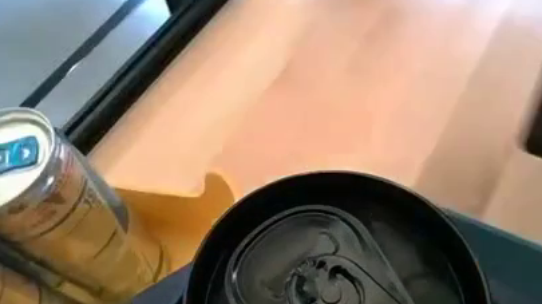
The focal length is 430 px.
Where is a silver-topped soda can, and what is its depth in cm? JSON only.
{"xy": [16, 182], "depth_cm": 16.7}
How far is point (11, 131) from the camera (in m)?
0.181
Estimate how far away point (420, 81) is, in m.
0.343
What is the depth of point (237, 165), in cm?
32.6
